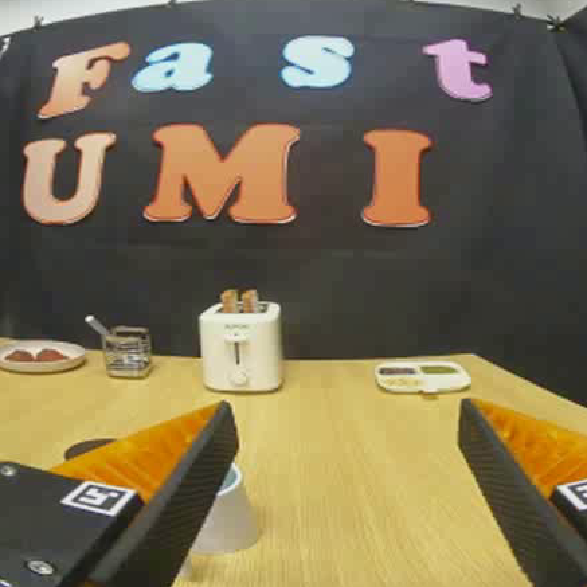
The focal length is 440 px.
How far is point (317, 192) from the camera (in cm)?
94.5
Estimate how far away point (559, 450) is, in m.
0.09
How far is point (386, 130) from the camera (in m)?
0.96
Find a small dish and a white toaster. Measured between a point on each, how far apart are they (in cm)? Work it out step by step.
Small dish: pixel (2, 356), depth ≈ 66.2 cm
White toaster: pixel (241, 333), depth ≈ 64.1 cm
Difference across the image ≈ 51.2 cm
Depth difference = 66.2 − 64.1 = 2.1 cm
Distance = √(difference across the image² + depth difference²) = √(51.2² + 2.1²) = 51.2 cm
